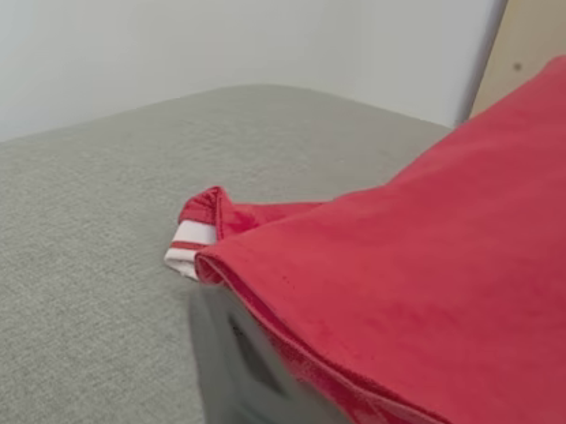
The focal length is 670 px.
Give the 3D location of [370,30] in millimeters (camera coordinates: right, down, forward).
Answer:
(108, -244, 1020)

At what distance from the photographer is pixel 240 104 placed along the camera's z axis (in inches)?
19.38

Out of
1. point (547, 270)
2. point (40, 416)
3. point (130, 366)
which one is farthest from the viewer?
point (547, 270)

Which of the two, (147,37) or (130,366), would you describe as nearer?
(130,366)

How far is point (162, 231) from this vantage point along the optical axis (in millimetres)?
295

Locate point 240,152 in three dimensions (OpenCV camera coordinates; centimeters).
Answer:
(-2.5, -3.5, 40.3)

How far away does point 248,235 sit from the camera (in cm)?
26.6

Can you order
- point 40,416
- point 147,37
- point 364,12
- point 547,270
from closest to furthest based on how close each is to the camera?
point 40,416 < point 547,270 < point 147,37 < point 364,12

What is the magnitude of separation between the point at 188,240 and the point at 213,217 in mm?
19

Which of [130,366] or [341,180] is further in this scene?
[341,180]

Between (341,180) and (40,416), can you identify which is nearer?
(40,416)

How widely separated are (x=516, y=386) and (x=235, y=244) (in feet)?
0.330

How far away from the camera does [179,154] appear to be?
384mm

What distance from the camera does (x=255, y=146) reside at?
16.38 inches

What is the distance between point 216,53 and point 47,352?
24.91 inches

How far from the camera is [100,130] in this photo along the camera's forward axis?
0.406 m

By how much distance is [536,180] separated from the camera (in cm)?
29.9

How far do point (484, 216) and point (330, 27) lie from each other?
0.713 meters

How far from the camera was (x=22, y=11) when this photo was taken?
55.3cm

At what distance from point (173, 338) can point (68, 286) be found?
0.151 feet

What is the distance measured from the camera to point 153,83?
0.721 metres

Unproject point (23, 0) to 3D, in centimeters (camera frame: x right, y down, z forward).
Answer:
(-21.4, -18.5, 55.0)

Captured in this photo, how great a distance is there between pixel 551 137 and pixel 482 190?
0.136ft
